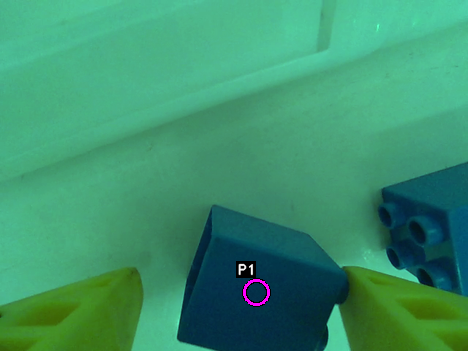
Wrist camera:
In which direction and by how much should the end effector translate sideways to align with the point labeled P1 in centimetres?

right 0.4

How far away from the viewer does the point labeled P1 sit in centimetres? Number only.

7.5

